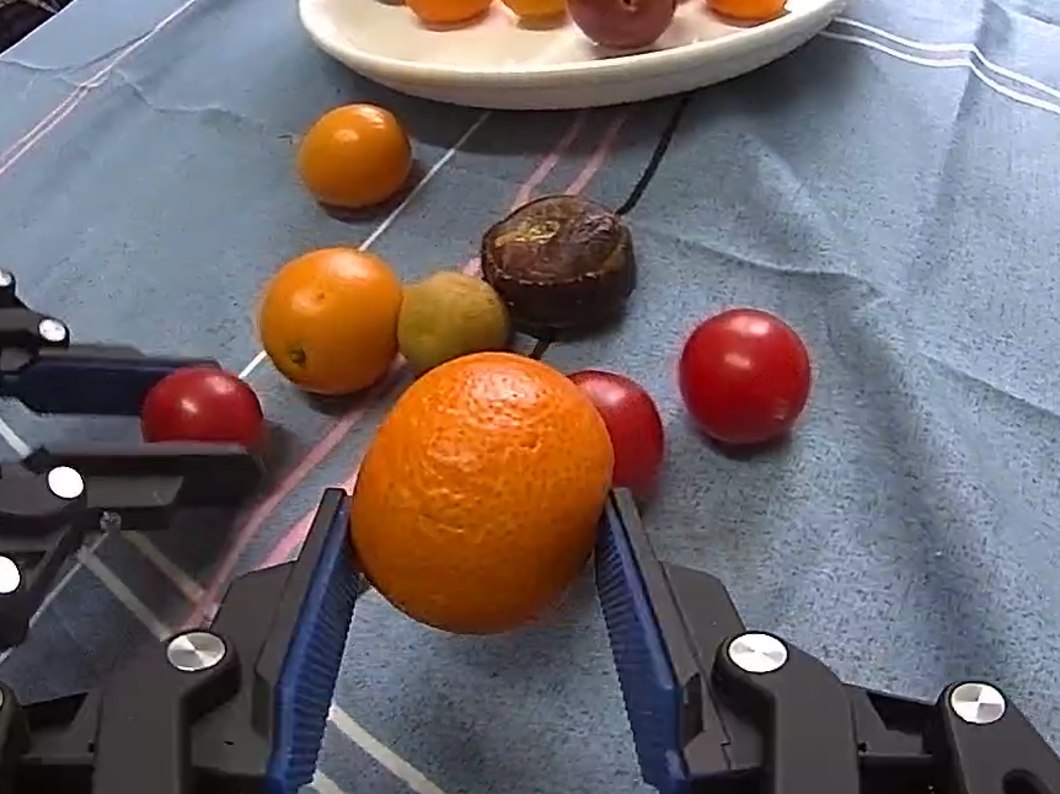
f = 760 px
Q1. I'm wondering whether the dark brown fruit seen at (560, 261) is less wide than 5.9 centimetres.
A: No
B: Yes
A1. B

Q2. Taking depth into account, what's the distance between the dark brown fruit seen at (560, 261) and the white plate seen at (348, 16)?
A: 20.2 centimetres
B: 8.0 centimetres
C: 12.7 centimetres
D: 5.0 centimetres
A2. A

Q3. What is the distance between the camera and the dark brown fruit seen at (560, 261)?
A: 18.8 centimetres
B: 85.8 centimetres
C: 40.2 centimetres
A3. A

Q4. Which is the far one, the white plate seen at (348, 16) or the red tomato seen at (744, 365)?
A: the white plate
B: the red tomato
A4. A

